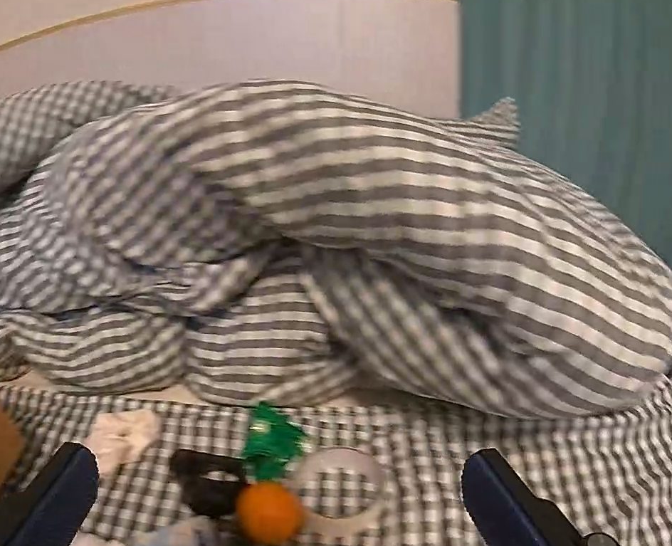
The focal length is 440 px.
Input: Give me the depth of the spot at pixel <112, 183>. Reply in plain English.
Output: From where the picture was taken, the spot at pixel <112, 183> is about 383 millimetres away.
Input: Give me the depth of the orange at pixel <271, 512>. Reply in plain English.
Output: From where the picture was taken, the orange at pixel <271, 512> is about 306 millimetres away.
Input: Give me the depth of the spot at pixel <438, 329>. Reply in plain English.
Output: From where the picture was taken, the spot at pixel <438, 329> is about 321 millimetres away.
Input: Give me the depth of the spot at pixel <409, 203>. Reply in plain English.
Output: From where the picture was taken, the spot at pixel <409, 203> is about 283 millimetres away.
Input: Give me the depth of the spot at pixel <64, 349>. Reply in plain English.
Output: From where the picture was taken, the spot at pixel <64, 349> is about 465 millimetres away.
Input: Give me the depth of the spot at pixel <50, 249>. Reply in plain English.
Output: From where the picture was taken, the spot at pixel <50, 249> is about 422 millimetres away.
